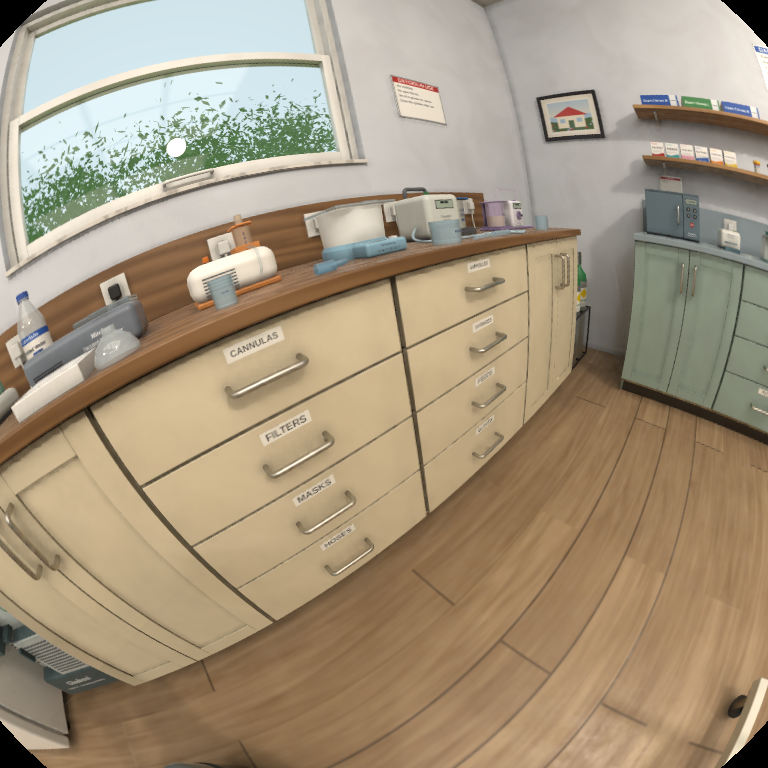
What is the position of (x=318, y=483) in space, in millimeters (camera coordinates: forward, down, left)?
(598, 204, 134)

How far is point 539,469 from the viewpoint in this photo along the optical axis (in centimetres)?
109.0

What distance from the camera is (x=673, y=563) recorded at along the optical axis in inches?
21.63

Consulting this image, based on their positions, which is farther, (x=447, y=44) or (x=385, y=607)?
(x=447, y=44)

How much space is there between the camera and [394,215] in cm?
107.8

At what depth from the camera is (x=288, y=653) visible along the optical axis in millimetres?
619

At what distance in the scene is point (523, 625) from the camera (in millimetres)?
598

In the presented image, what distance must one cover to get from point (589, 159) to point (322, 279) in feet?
6.519

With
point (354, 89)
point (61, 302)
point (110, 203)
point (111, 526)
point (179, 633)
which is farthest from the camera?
point (354, 89)

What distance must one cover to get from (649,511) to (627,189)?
173.4 centimetres

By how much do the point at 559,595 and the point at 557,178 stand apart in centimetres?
222.1

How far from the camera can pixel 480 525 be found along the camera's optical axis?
3.082 feet

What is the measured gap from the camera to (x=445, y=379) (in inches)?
29.87

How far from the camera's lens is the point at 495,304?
31.98 inches

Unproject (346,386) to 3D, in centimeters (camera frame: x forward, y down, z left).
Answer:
(57.7, 0.5, 7.1)

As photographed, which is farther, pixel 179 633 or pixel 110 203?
pixel 110 203

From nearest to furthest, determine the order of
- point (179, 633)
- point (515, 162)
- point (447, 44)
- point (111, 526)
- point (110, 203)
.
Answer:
point (111, 526)
point (179, 633)
point (110, 203)
point (447, 44)
point (515, 162)

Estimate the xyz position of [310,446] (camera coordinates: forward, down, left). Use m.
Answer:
(0.563, 0.118, 0.139)

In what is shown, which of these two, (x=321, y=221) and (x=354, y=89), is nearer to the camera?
(x=321, y=221)

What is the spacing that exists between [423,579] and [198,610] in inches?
25.27

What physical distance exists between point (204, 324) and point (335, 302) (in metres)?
0.224

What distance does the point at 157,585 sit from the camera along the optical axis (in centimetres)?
41.3

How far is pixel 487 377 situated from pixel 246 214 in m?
0.900
